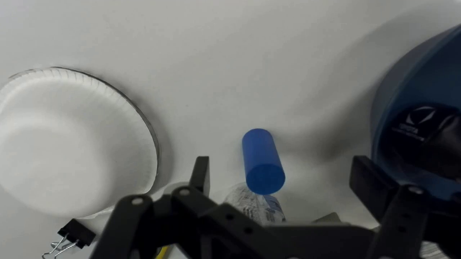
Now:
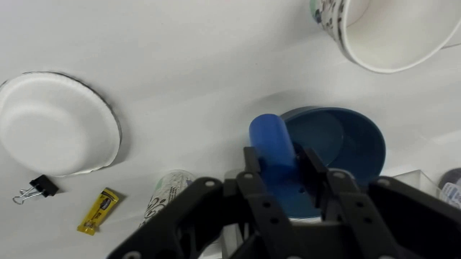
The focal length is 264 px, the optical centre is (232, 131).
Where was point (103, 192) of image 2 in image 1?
hidden
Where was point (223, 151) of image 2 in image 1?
[309, 142]
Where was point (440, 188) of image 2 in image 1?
out of view
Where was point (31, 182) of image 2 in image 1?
[60, 232]
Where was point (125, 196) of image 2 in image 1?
hidden
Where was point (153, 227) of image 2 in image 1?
on the gripper
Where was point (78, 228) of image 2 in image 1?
out of view
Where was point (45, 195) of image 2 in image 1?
[80, 246]
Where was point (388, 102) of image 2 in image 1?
out of view
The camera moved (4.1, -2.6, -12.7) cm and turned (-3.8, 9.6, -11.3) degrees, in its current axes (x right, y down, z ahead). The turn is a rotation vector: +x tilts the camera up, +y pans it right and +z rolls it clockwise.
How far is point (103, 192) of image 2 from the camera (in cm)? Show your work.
In image 1: hidden, so can't triangulate
Depth ≈ 40.8 cm
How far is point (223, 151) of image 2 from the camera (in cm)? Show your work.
In image 1: (309, 142)
Lens distortion: small
With the camera's turn undone = (309, 142) rotated by (3.8, -9.6, 11.3) degrees = (261, 135)
Parallax in x = 261 − 223 = 38 px
Pixels from centre = 261 − 232 = 29 px
Depth = (focal length × move right − pixels from centre × move ahead) ÷ parallax = (264 × 4.1 − 29 × (-12.7)) ÷ 38 = (1082.4 − (-368.3)) ÷ 38 = 1450.7 ÷ 38 = 38.2 cm
